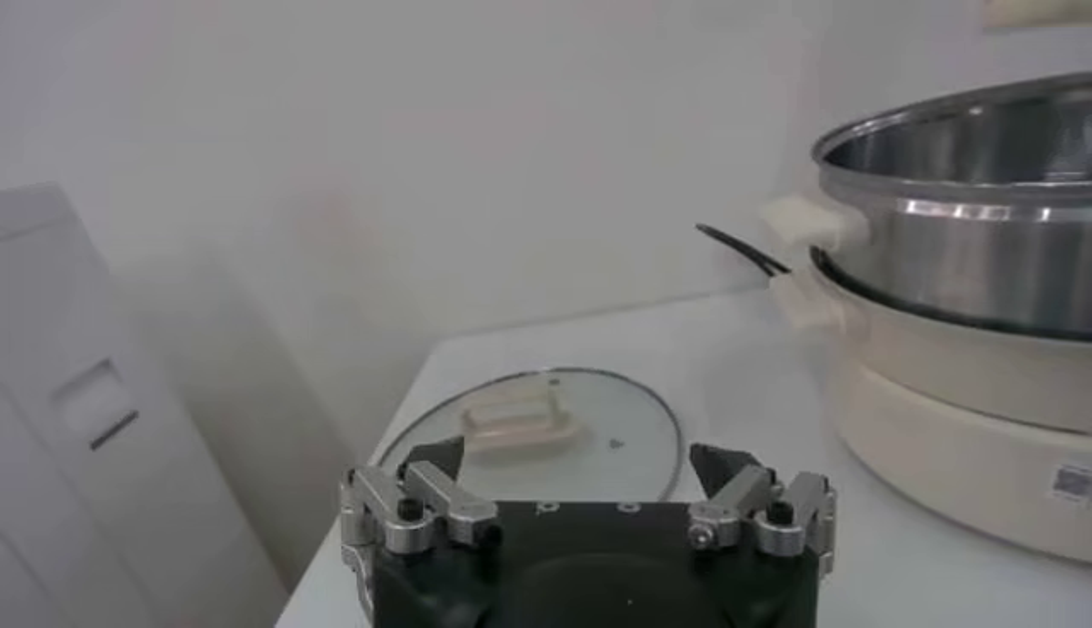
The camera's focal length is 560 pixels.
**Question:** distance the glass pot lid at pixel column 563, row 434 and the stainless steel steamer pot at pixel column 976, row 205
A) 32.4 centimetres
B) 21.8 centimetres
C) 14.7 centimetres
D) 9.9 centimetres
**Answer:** A) 32.4 centimetres

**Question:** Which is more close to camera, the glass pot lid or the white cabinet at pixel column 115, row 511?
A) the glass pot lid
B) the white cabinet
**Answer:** A) the glass pot lid

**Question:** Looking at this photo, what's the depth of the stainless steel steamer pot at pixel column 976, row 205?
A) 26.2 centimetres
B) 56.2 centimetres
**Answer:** A) 26.2 centimetres

